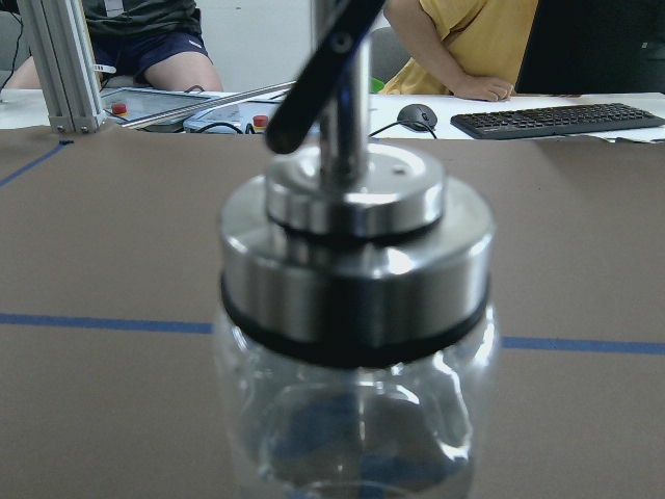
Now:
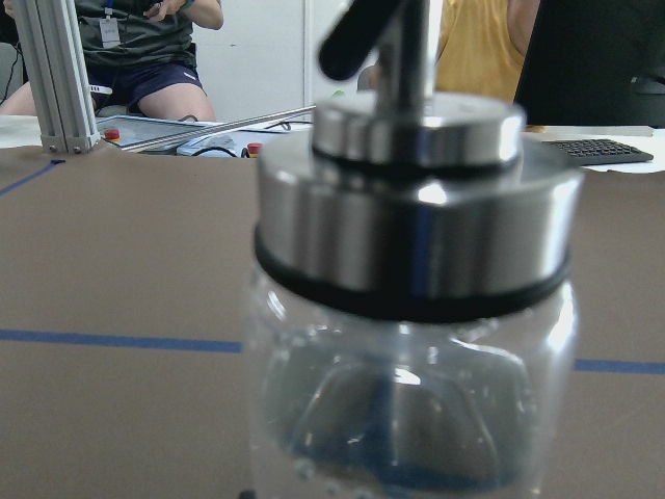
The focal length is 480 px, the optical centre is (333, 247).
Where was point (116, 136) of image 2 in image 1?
[124, 110]
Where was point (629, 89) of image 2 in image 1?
[639, 56]
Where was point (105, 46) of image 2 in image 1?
[109, 15]
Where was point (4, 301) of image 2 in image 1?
[21, 287]
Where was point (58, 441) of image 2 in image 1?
[76, 420]
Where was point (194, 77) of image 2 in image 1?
[200, 45]
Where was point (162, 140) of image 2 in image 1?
[168, 114]
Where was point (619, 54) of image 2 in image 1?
[630, 19]
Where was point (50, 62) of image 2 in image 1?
[53, 43]
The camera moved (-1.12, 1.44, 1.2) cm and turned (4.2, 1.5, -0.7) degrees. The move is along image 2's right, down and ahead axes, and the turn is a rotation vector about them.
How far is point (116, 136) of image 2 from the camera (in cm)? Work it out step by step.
Same point in image 1: (124, 110)
Lens distortion: small
Without the rotation = (124, 110) rotated by (-4.2, -1.5, 0.7) degrees = (114, 143)
Parallax in y = 143 − 136 = 7 px, too small to triangulate
Depth by eye ≈ 99.6 cm
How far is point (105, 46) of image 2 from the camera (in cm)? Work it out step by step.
Same point in image 1: (109, 15)
Lens distortion: small
Without the rotation = (109, 15) rotated by (-4.2, -1.5, 0.7) degrees = (104, 52)
Parallax in y = 52 − 46 = 6 px, too small to triangulate
Depth by eye ≈ 152.0 cm
